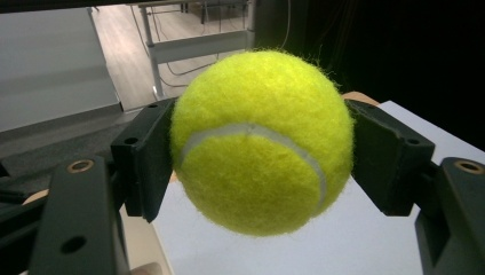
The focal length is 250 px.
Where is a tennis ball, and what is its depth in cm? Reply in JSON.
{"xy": [261, 135], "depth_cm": 7.6}
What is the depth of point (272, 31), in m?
1.99
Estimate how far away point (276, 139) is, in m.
0.08
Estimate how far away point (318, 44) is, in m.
1.67
